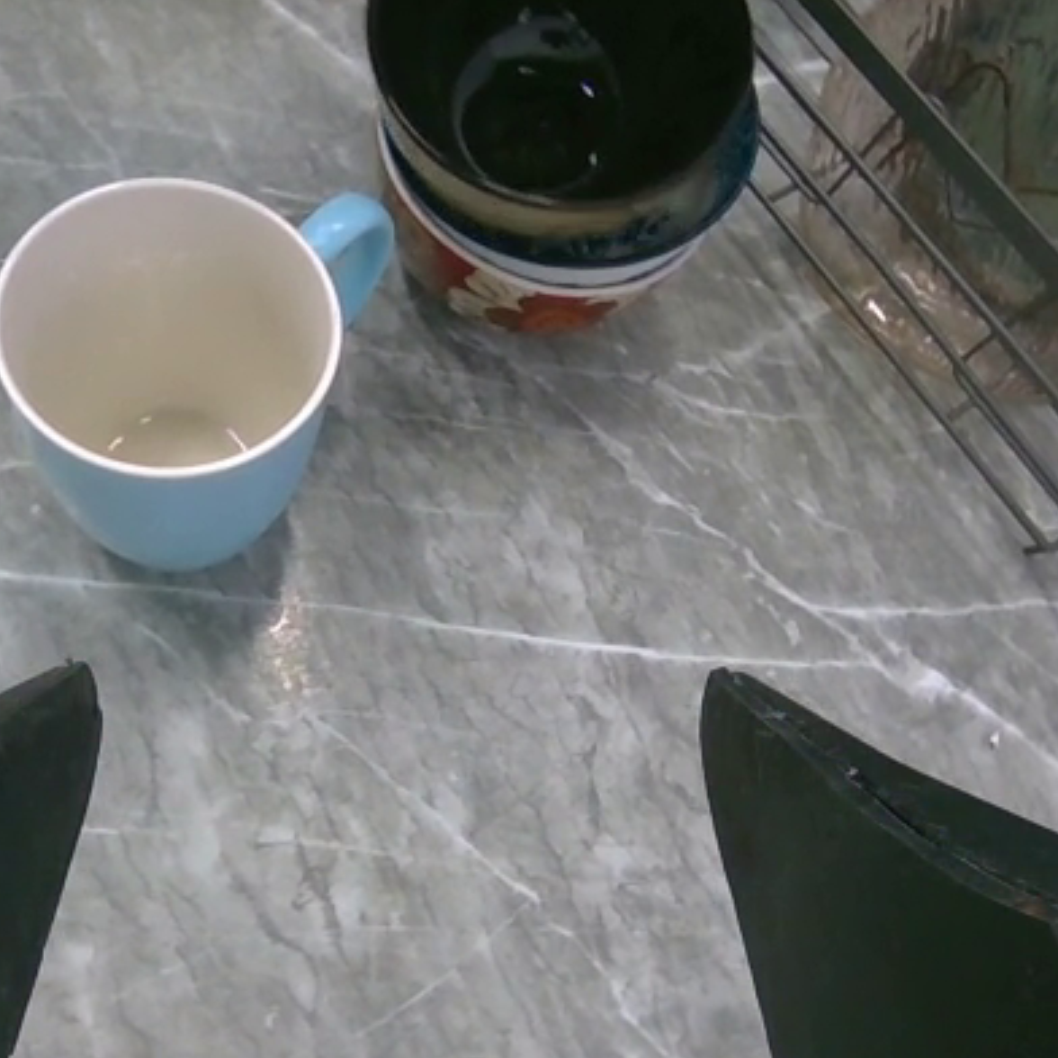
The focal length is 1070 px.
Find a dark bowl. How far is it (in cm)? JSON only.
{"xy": [562, 63], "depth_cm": 35.3}
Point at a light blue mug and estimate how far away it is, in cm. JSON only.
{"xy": [168, 319], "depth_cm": 30.4}
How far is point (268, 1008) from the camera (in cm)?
30.5
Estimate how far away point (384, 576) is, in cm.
35.4
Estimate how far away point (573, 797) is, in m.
0.342
